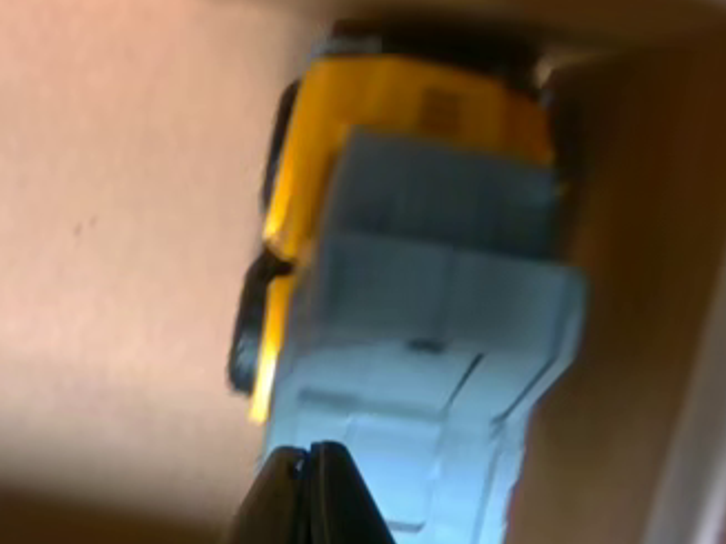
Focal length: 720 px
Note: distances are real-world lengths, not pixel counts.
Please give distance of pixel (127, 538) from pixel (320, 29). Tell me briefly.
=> My estimate is 5.8 inches.
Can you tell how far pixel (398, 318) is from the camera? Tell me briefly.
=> 4.6 inches from the camera.
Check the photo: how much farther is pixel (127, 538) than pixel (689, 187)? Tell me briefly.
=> Looks like 3.1 inches.
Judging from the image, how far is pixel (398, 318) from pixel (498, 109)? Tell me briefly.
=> Roughly 2.0 inches in a straight line.
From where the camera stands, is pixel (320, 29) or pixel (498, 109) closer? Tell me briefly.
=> Should be pixel (498, 109).
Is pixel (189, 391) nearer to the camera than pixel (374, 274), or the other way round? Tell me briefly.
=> It looks like pixel (374, 274) is nearer.
